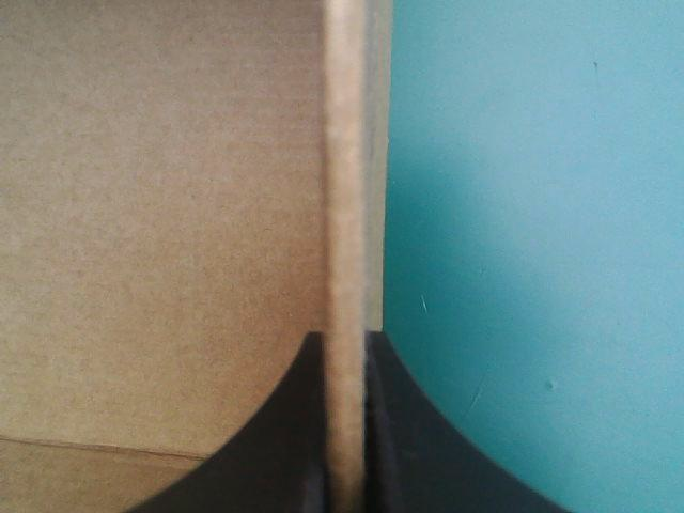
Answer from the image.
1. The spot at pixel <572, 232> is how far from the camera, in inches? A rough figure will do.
Around 11 in.
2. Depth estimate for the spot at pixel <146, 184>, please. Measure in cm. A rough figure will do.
Maybe 17 cm.
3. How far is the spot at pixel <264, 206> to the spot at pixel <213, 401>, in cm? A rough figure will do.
I'd say 7 cm.
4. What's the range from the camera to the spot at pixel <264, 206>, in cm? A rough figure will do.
Close to 17 cm.
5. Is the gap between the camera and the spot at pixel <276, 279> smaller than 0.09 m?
no
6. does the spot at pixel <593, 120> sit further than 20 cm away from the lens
yes
